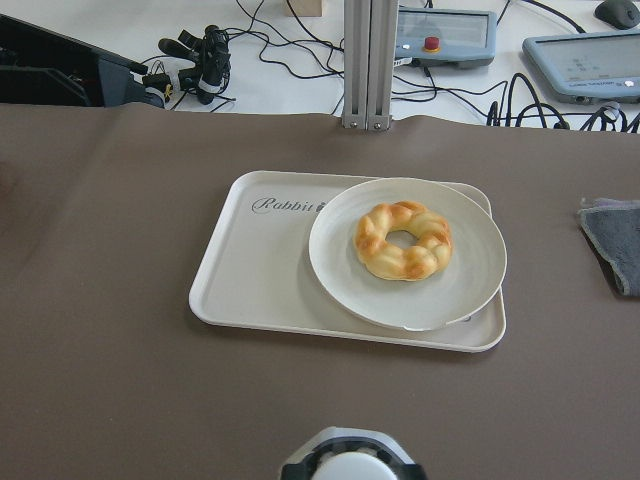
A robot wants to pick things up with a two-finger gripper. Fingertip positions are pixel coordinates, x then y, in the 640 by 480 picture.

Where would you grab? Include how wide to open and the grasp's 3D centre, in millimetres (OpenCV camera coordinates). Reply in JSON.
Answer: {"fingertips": [[325, 320], [359, 280]], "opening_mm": 58, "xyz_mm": [22, 56, 459]}

